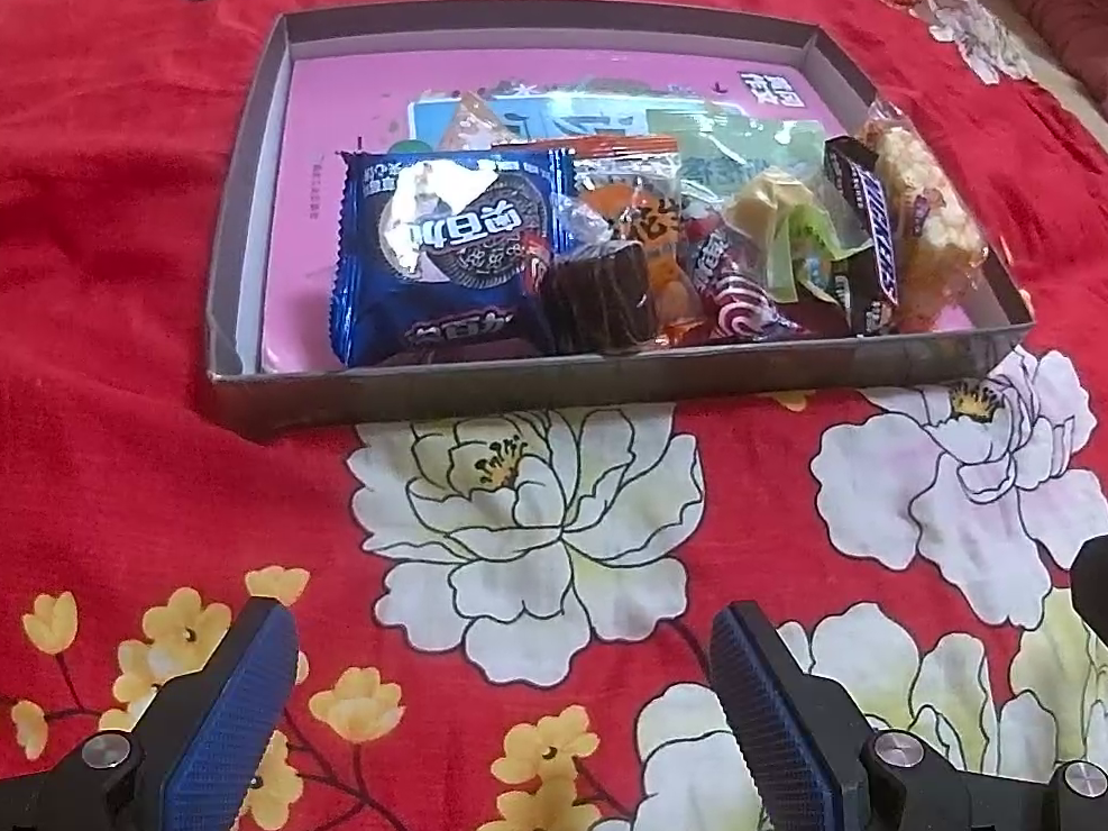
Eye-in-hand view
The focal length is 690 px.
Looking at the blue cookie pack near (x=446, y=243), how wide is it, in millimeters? 62
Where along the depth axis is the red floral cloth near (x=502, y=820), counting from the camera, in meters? 0.153
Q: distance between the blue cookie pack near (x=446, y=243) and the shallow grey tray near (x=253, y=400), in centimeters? 7.0
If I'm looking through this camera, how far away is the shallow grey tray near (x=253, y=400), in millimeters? 188
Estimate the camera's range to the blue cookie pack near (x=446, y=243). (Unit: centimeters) 18.3
